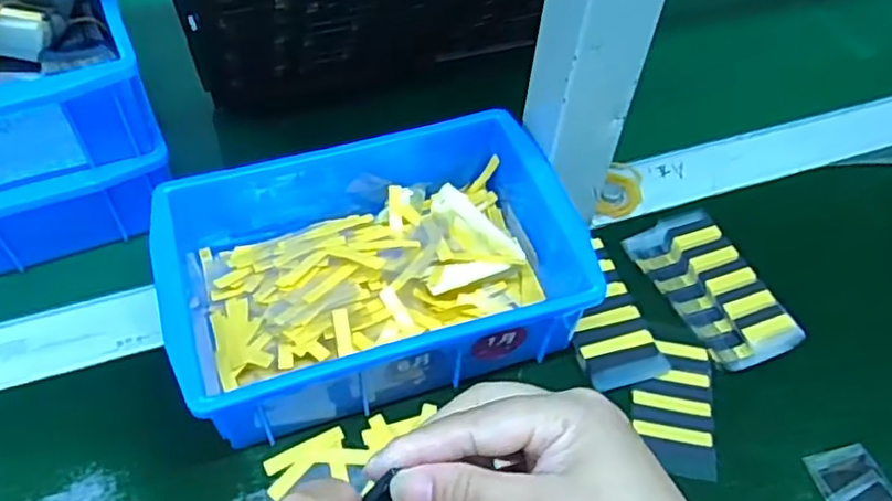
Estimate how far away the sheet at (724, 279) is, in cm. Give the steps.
Edges: (658, 222), (770, 359)
Physical size ≈ 10.1 cm
Apparent size = √((770 - 658)² + (359 - 222)²) = 177 px
Focal length ≈ 720 px
Depth = focal length × physical size / apparent size = 720 × 10.1 / 177 = 41.1 cm
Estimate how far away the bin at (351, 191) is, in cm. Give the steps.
Edges: (161, 336), (578, 211)
Physical size ≈ 23.1 cm
Apparent size = √((578 - 161)² + (336 - 211)²) = 435 px
Depth = focal length × physical size / apparent size = 720 × 23.1 / 435 = 38.2 cm
